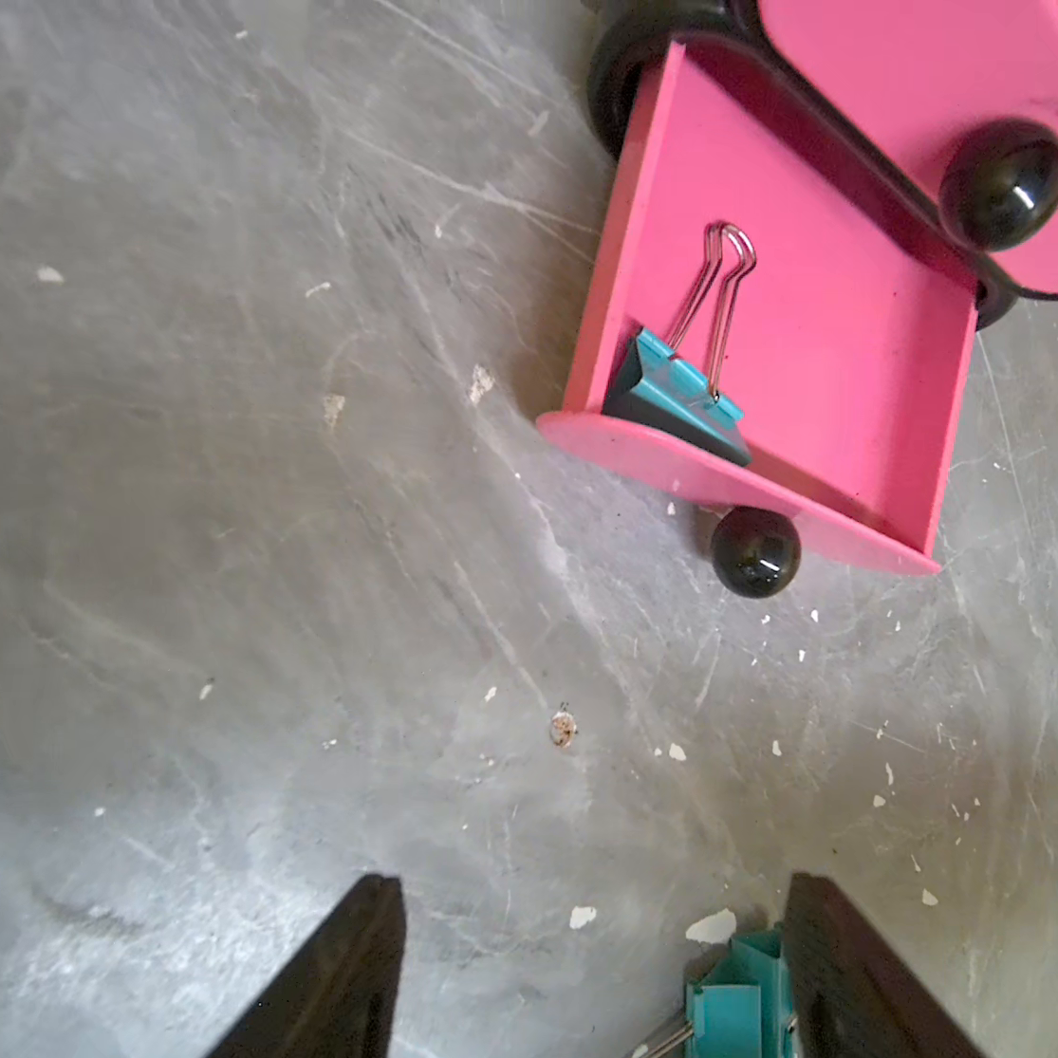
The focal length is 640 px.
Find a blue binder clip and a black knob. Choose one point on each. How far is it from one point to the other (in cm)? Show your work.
Blue binder clip: pixel (658, 393), depth ≈ 19.5 cm
Black knob: pixel (753, 535), depth ≈ 20.9 cm
Gap across the image ≈ 5.2 cm
Depth gap = 20.9 - 19.5 = 1.4 cm
Total distance = √(gap across the image² + depth gap²) = √(5.2² + 1.4²) = 5.4 cm
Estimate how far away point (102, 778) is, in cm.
14.0
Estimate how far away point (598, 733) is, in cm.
21.3
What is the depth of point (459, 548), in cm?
18.7
